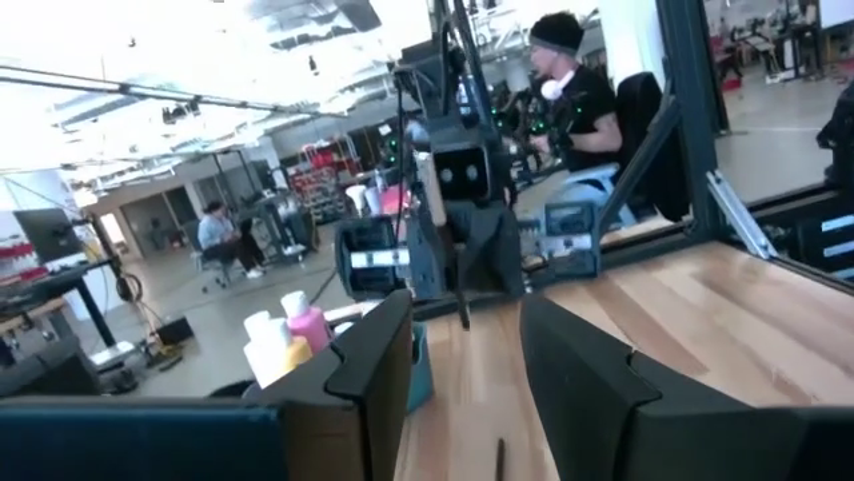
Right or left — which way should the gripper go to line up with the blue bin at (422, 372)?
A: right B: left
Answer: B: left
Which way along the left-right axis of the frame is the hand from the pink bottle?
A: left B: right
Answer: B: right
